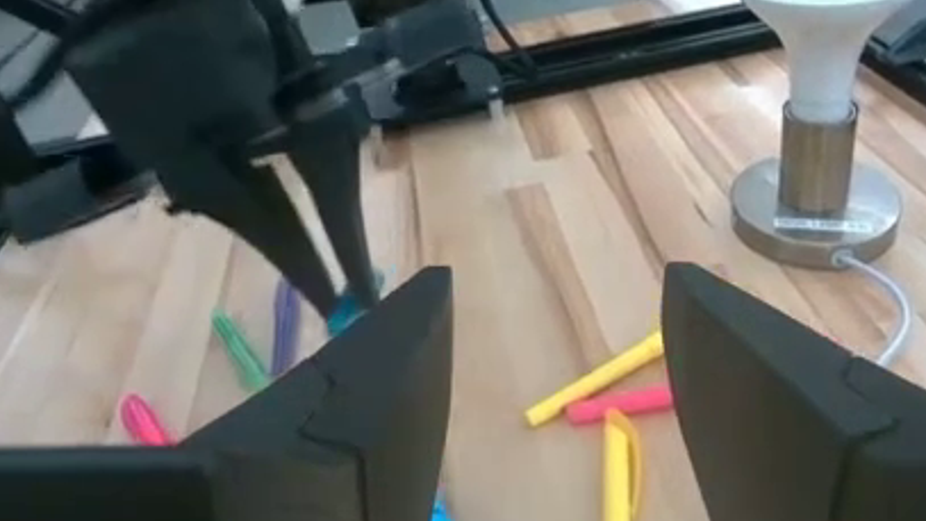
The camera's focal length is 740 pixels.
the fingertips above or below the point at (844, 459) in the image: Above
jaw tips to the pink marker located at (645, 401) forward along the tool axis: 19.9 cm
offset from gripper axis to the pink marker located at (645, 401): Right: 6.2 cm, then down: 17.6 cm
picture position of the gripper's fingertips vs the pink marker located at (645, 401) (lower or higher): Higher
